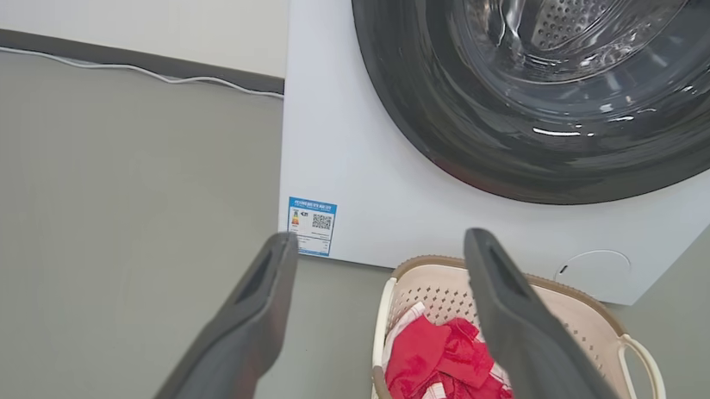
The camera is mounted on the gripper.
Checking: how far is the point at [521, 52] from my camera right now? No need to be exact.
=> The camera is 0.48 m from the point at [521, 52].
For this image, determine the depth of the point at [420, 95]. No need to be exact.
=> Looks like 0.48 m.
Is it the case that the point at [696, 203] is closer to the camera than the point at [408, 44]? Reply YES or NO.
=> NO
Which of the point at [708, 113] or the point at [558, 279] is the shorter distance from the camera?
=> The point at [708, 113], by the look of it.
